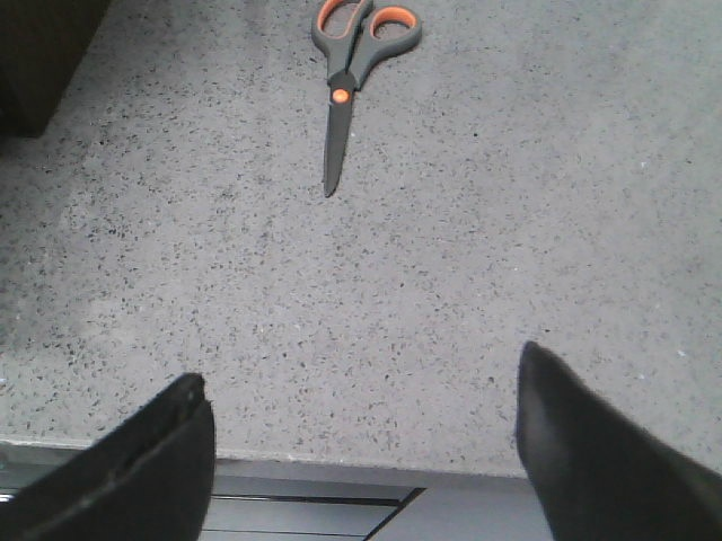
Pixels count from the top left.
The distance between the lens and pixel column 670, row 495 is 68 millimeters.
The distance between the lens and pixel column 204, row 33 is 393 millimeters.
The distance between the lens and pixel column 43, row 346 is 262 millimeters.
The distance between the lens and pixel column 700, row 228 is 352 millimeters.
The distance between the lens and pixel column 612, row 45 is 444 millimeters.
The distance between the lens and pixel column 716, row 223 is 355 millimeters.
